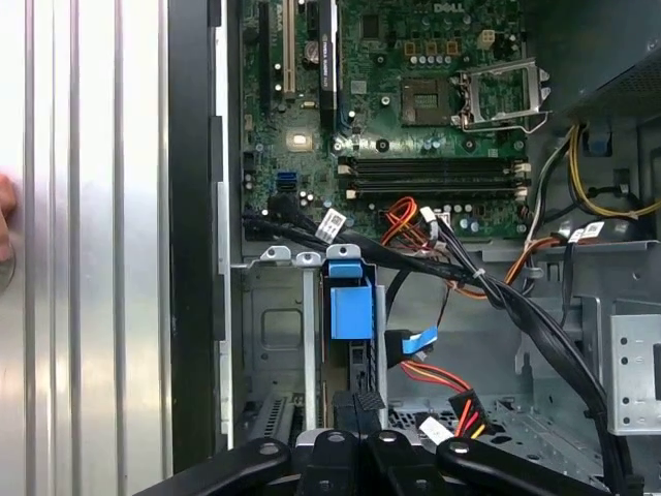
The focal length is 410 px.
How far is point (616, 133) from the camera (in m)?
0.36
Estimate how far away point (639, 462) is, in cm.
22.4
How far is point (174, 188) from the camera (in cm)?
19.0
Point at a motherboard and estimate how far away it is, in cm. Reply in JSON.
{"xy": [370, 111], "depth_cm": 35.2}
